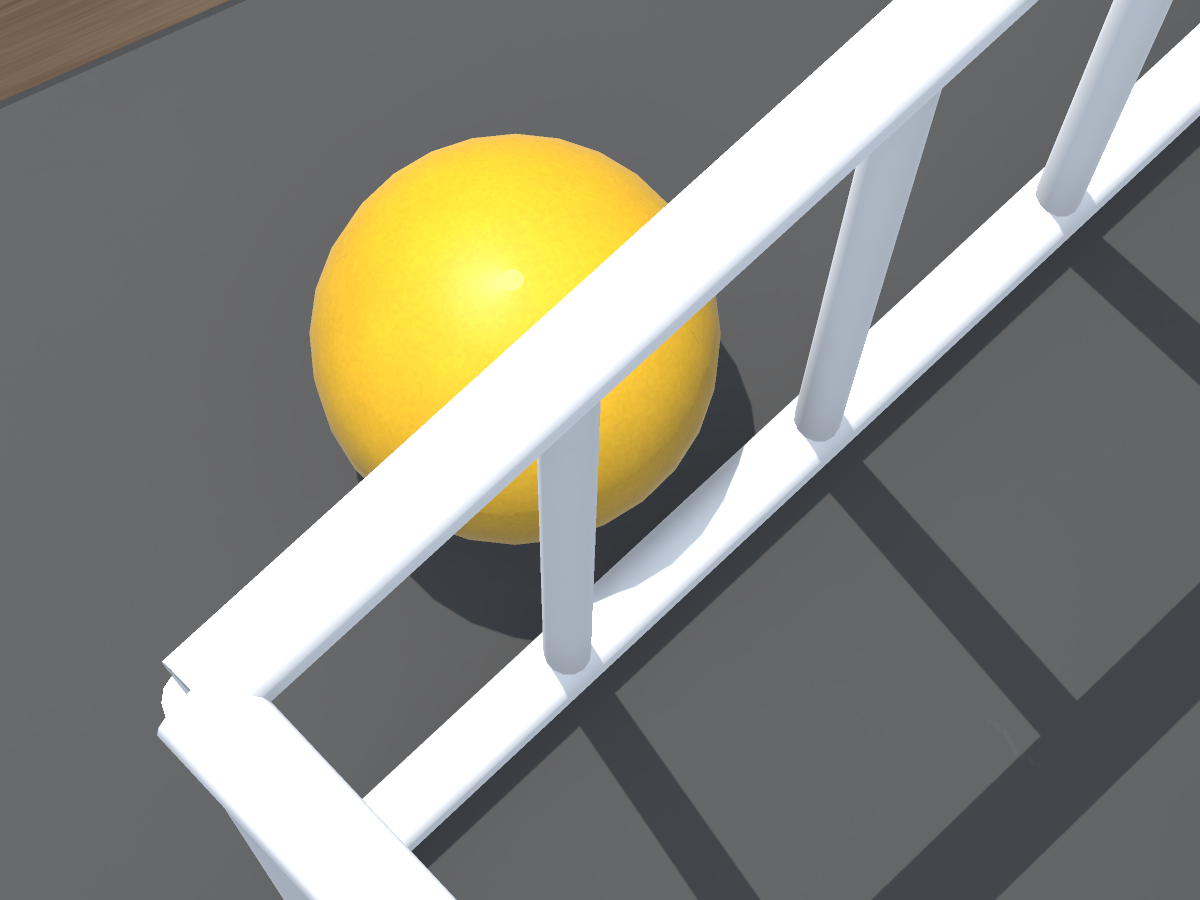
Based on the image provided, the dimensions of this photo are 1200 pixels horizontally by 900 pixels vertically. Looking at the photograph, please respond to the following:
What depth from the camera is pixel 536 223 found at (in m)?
0.488

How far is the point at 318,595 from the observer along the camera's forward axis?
35.5cm

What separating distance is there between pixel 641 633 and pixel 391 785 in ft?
0.145

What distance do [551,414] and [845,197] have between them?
0.199 m

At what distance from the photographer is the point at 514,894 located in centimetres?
52.4

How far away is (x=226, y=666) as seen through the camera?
353 mm

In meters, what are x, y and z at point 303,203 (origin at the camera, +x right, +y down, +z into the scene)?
(-0.047, -0.039, 0.551)

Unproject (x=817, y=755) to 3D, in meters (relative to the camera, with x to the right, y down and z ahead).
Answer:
(0.033, 0.047, 0.530)

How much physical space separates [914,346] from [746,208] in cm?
17.2

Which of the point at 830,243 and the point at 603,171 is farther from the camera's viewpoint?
the point at 830,243

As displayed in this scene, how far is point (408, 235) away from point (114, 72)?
8.7 cm

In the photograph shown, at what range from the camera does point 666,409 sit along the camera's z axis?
1.629ft

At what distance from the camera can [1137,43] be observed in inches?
18.39

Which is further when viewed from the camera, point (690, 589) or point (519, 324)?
point (690, 589)

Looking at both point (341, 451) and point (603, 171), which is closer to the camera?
point (603, 171)

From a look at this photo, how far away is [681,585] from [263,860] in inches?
3.82

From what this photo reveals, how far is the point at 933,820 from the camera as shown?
52.8 cm

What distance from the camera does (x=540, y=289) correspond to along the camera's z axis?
0.485 meters

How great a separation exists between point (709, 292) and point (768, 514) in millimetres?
167

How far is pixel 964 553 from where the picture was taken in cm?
53.8

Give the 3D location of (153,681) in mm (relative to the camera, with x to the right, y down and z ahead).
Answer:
(-68, 35, 532)
